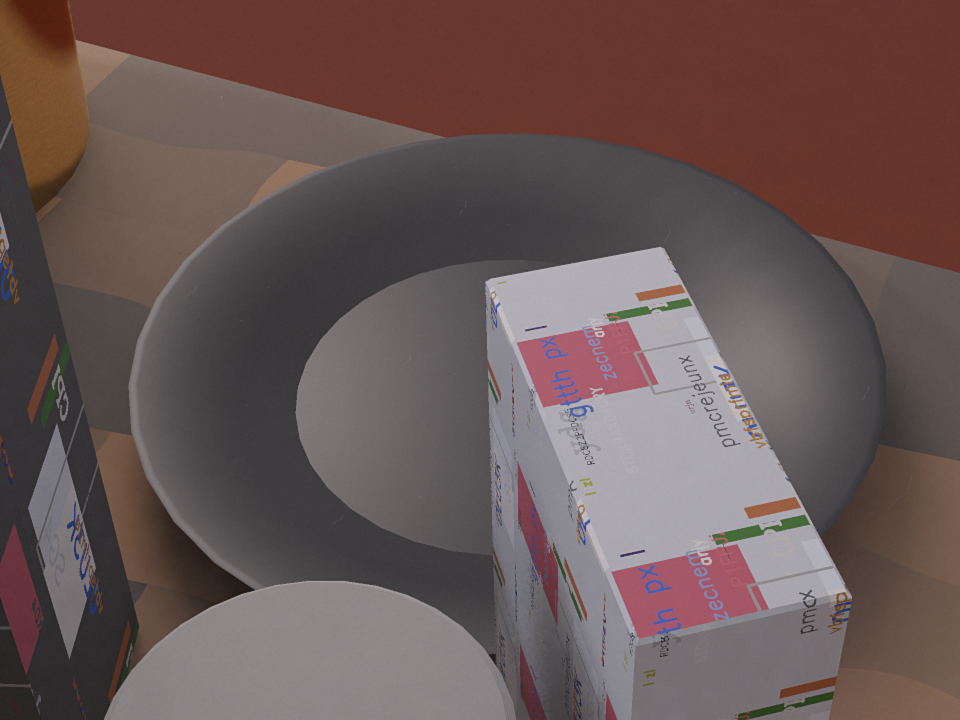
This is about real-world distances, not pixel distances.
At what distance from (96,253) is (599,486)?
1.231 feet

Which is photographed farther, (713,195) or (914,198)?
(914,198)

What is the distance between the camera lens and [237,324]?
1.932 ft

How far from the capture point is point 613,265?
35.2 cm

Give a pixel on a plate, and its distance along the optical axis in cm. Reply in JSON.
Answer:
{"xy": [379, 359], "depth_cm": 58.8}

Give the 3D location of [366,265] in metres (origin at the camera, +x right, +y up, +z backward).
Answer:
(-0.041, 0.034, -0.619)

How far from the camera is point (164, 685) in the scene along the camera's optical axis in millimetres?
319

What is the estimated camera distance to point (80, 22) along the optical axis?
2299mm

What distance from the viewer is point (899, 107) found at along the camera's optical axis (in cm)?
211.2

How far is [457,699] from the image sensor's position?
0.316 metres

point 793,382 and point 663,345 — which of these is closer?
point 663,345

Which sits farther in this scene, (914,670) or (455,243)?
(455,243)

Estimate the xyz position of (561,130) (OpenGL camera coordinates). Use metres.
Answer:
(0.099, 0.278, -2.094)

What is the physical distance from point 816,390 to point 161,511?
8.34 inches

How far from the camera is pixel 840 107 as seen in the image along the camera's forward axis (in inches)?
83.27

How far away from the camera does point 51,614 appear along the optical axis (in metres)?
0.425

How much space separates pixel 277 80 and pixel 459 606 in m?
1.763

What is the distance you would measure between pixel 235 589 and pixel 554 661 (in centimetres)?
18.7
